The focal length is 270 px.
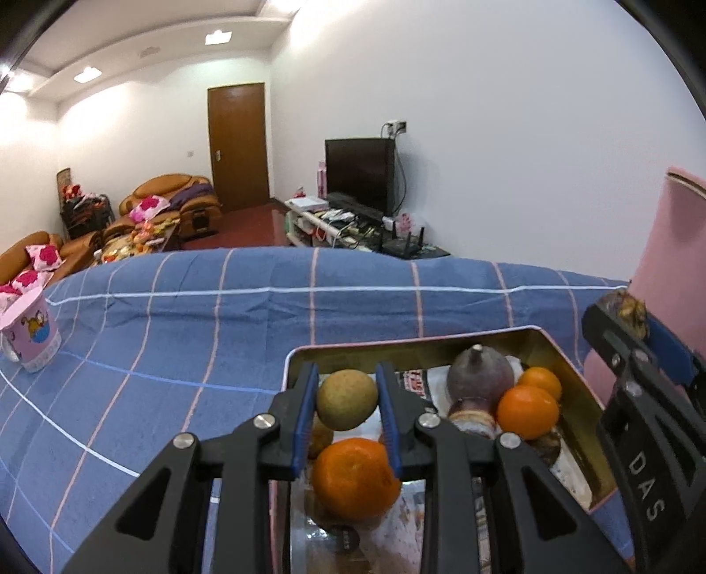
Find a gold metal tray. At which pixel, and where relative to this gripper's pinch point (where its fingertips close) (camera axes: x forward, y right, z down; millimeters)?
[441, 345], offset (52, 69, -4)

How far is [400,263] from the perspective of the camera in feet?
0.782

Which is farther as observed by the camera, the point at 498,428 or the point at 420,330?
the point at 420,330

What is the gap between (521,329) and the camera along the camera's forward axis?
0.181m

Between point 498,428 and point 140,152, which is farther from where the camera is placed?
point 140,152

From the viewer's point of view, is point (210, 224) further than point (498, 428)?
Yes

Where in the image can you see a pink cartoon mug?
(31,336)

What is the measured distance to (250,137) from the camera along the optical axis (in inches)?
134.97

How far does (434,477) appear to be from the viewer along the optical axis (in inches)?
2.21

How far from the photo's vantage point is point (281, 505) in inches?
3.80

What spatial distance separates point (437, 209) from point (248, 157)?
3500 mm

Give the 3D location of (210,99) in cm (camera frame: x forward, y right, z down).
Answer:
(277.5, -198.8, -299.0)

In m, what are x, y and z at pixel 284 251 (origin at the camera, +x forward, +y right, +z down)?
(0.253, -0.058, -0.049)

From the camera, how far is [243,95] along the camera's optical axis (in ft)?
9.864

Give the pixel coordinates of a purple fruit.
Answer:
(480, 380)

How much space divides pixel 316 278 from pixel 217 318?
97 mm

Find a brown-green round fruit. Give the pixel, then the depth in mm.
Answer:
(347,400), 97 mm

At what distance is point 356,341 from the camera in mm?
217

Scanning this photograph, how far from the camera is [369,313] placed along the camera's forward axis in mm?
222

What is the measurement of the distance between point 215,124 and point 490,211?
12.983 feet

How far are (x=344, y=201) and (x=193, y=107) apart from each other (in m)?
3.242
